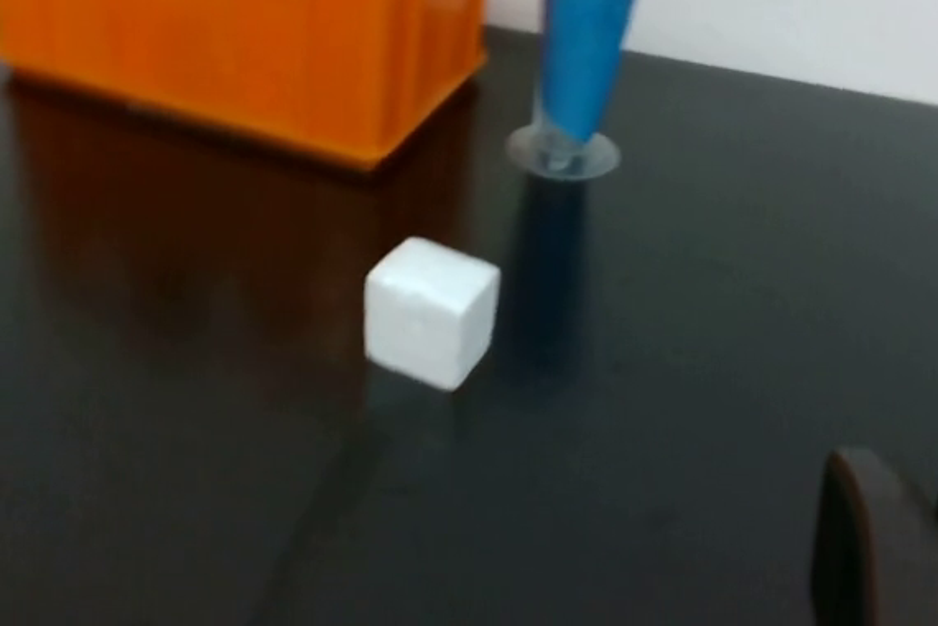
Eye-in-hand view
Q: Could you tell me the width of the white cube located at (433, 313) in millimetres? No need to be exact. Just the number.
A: 47
